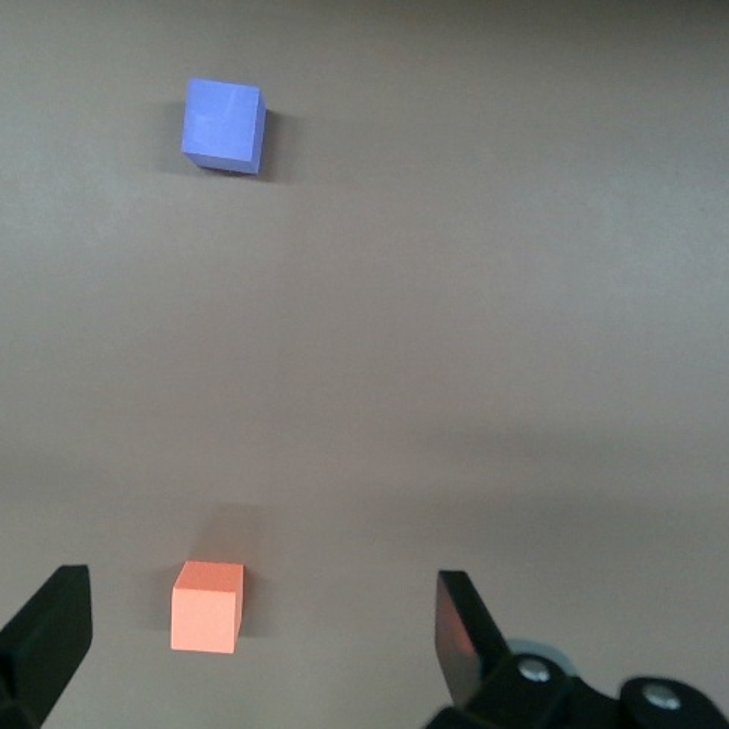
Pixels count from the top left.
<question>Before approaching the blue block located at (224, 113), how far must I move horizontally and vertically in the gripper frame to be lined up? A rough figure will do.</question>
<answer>left: 6 cm; up: 23 cm</answer>
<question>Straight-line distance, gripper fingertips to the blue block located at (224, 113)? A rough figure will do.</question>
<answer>43 cm</answer>
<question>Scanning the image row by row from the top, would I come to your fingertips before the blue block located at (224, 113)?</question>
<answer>no</answer>
